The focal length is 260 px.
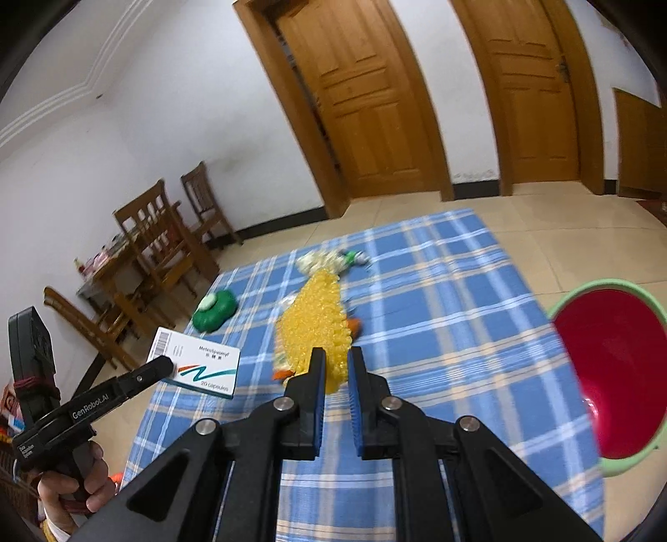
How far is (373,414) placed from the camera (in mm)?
73

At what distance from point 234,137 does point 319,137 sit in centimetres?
68.9

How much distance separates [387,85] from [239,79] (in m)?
1.08

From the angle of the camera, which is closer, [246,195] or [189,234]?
[189,234]

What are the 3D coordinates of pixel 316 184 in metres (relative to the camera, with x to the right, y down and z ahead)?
(-0.135, -0.800, 1.835)

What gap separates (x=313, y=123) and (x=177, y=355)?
1964 mm

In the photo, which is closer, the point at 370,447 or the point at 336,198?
the point at 370,447

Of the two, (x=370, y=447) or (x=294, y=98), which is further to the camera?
(x=294, y=98)

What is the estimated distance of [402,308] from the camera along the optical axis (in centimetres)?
28.7

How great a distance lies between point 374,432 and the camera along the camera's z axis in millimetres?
68

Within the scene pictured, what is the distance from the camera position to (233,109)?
1510 mm

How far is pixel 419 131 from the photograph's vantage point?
4.893ft

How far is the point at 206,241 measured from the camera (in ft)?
8.36

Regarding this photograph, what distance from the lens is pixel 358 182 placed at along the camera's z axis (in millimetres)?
2025

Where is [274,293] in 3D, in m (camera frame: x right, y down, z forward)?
(-0.100, 0.006, 0.417)

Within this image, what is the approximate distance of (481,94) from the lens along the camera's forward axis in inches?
39.80

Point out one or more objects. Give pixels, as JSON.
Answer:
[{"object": "yellow foam net", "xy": [315, 321]}]

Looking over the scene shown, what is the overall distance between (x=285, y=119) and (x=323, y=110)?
37.7cm
